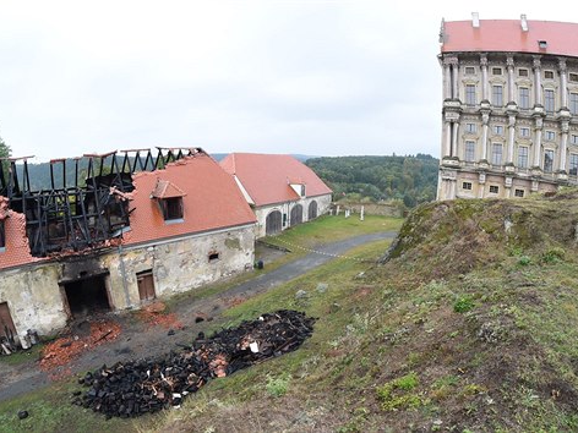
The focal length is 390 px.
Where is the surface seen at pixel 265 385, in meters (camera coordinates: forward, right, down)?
(12.84, -0.80, 5.64)

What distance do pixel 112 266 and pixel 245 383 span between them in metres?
14.9

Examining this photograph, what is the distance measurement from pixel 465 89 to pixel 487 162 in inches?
362

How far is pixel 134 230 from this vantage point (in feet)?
86.3

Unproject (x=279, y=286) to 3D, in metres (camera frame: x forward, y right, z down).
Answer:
(28.58, -0.70, 5.22)

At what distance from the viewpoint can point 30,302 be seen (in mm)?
22573

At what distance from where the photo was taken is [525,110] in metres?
46.5

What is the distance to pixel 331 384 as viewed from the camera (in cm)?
1147

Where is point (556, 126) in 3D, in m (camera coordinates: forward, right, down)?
(46.30, 31.47, -10.57)

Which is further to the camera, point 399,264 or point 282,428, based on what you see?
point 399,264

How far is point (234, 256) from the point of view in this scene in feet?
103

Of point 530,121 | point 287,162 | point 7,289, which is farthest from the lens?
point 287,162

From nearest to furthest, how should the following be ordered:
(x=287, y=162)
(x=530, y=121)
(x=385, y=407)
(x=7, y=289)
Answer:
1. (x=385, y=407)
2. (x=7, y=289)
3. (x=530, y=121)
4. (x=287, y=162)

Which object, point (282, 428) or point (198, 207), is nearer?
point (282, 428)

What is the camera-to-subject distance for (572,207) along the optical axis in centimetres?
2066

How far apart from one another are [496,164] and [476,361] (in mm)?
44618

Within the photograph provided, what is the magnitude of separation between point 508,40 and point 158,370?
51207mm

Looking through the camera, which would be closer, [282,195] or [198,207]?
[198,207]

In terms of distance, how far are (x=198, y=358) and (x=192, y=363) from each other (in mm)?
421

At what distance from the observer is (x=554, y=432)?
7213 mm

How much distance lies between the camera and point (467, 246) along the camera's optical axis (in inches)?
757

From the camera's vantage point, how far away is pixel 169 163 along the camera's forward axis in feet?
108

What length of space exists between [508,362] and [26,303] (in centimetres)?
2465
